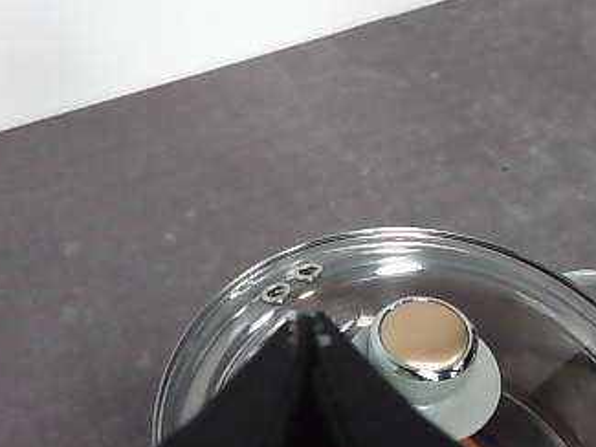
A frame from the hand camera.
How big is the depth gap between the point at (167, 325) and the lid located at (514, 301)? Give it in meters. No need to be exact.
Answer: The range offset of the point at (167, 325) beyond the lid located at (514, 301) is 0.17 m.
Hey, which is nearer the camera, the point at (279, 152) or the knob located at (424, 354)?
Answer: The nearer to the camera, of the point at (279, 152) and the knob located at (424, 354), is the knob located at (424, 354).
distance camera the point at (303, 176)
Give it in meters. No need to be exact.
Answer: The distance from the camera to the point at (303, 176) is 0.74 m.
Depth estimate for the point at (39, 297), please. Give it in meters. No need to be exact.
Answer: The point at (39, 297) lies at roughly 0.65 m from the camera.
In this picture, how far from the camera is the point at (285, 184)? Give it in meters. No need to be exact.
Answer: The camera is separated from the point at (285, 184) by 0.73 m.
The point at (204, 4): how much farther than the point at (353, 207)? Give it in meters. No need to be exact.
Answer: How much farther the point at (204, 4) is than the point at (353, 207) from the camera: 0.11 m.
